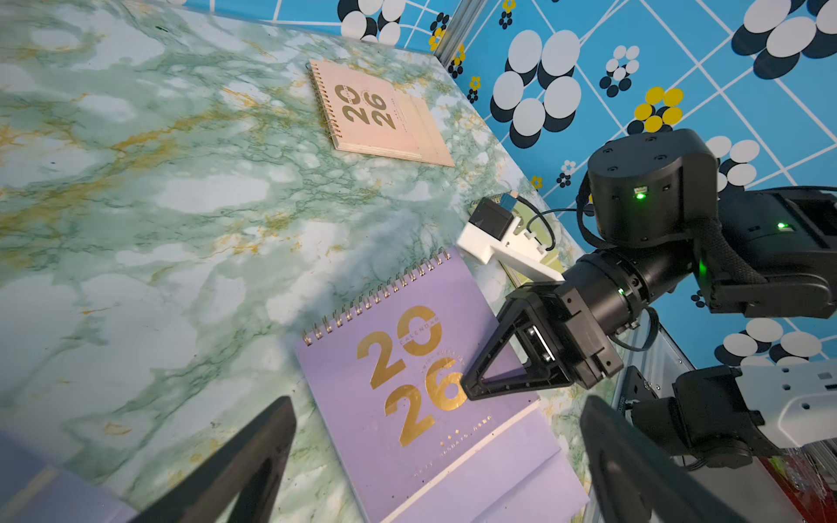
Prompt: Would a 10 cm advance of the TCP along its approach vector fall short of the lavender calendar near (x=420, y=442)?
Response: Nope

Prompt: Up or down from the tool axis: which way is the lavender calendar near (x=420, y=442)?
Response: Down

